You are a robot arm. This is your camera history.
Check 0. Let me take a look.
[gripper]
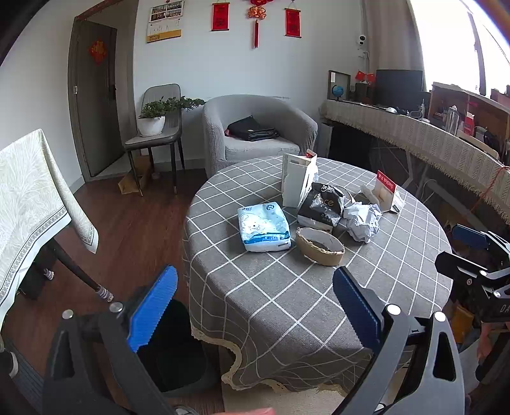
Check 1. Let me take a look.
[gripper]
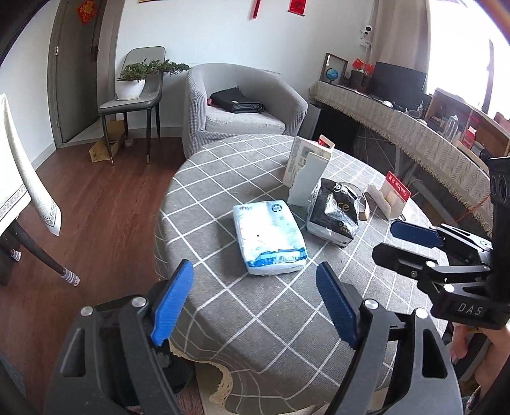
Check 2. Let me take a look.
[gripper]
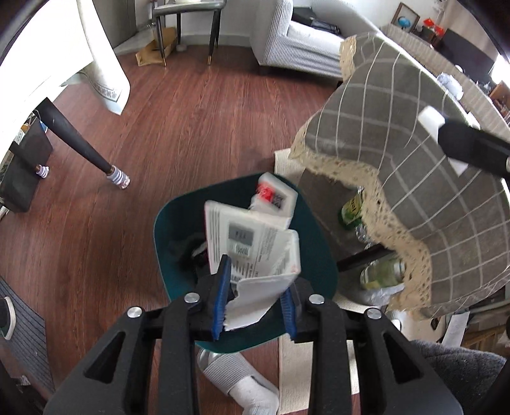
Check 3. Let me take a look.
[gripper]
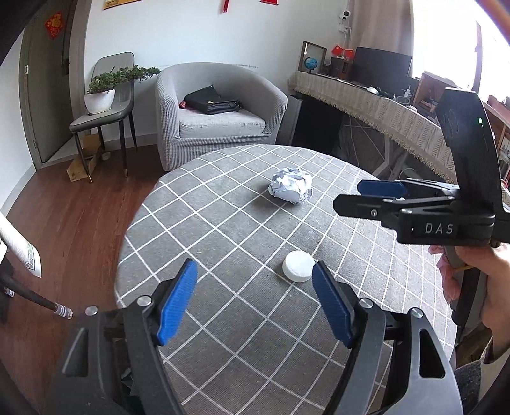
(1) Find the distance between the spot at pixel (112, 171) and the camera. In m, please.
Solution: Somewhere near 1.084 m.
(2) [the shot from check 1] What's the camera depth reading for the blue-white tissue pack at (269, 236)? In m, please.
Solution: Somewhere near 0.175 m.
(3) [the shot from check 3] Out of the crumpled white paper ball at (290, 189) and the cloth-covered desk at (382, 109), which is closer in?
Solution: The crumpled white paper ball is closest.
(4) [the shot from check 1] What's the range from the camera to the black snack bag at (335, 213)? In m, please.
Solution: 0.200 m or so.
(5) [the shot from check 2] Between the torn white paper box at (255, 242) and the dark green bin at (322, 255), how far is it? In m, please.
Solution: That's roughly 0.200 m.
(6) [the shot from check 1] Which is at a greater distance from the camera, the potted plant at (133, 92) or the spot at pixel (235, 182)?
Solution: The potted plant at (133, 92) is deeper.
